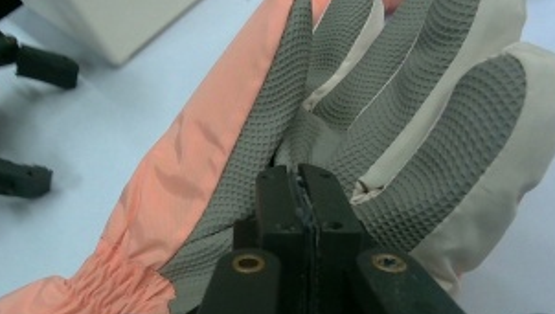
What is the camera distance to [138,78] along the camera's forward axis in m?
0.278

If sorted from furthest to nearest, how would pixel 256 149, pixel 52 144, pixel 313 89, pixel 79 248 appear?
pixel 52 144 → pixel 79 248 → pixel 313 89 → pixel 256 149

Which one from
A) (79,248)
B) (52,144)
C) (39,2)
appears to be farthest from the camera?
(39,2)

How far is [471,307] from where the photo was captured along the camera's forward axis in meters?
0.150

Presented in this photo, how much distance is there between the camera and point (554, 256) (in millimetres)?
153

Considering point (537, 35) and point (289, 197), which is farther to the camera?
point (537, 35)

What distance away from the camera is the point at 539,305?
14.5cm

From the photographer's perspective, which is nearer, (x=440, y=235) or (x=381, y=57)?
(x=440, y=235)

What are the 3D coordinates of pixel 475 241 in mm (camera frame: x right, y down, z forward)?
(44, 19, 89)

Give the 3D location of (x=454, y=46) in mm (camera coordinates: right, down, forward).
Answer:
(41, -26, 96)

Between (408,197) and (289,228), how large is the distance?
1.30 inches

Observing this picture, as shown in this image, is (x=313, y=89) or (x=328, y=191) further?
(x=313, y=89)

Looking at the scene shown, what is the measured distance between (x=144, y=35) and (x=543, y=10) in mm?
250

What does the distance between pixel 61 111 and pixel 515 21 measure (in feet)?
0.909

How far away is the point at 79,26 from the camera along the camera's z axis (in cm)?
27.8

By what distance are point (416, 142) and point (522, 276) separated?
9.0 centimetres

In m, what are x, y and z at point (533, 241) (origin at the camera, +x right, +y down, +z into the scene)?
(0.100, 0.033, 0.158)

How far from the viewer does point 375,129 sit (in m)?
0.113

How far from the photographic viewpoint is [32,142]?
267mm

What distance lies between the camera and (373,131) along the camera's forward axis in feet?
0.371

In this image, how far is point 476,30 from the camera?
95 mm

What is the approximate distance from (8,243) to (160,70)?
14.4cm

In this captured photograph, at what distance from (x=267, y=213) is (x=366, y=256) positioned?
2.1 centimetres
